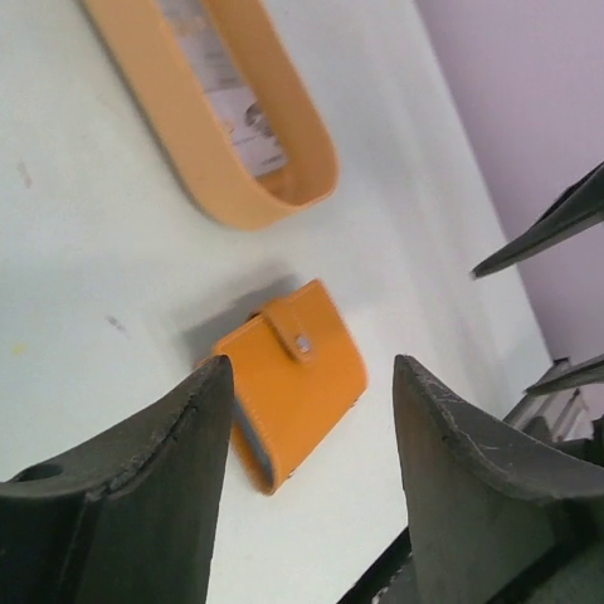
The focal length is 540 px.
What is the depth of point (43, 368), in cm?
20.3
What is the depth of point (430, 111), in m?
0.652
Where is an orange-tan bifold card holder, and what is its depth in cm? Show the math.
Location: (290, 351)
Edge pixels: (254, 314), (318, 443)
Span in pixels = √((318 - 254)² + (443 - 314)²) = 144 px
Physical span ≈ 7.5 cm
Depth = focal length · physical span / span in pixels = 540 · 7.5 / 144 = 28.1 cm
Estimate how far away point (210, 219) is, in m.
0.297
